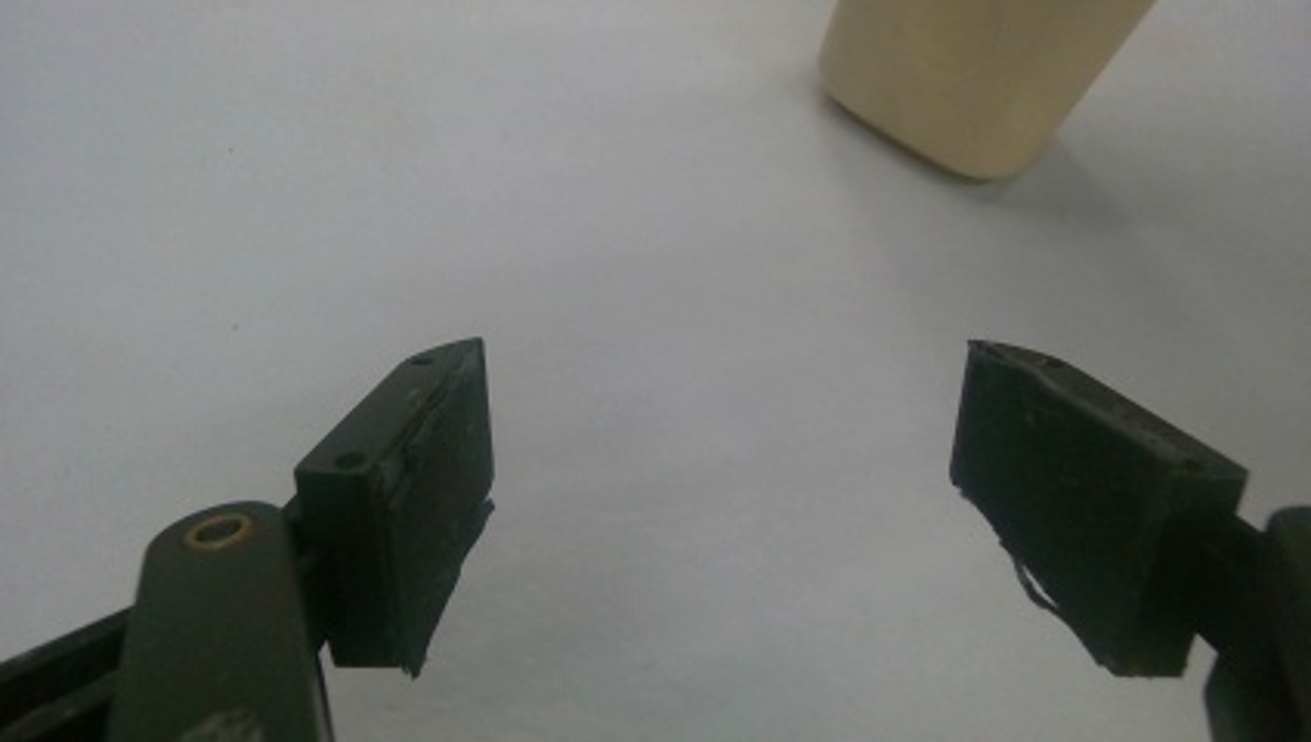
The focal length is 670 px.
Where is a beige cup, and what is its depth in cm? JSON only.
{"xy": [963, 72], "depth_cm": 20.1}
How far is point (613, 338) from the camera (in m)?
0.17
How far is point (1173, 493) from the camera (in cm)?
6.4
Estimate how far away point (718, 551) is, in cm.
14.5
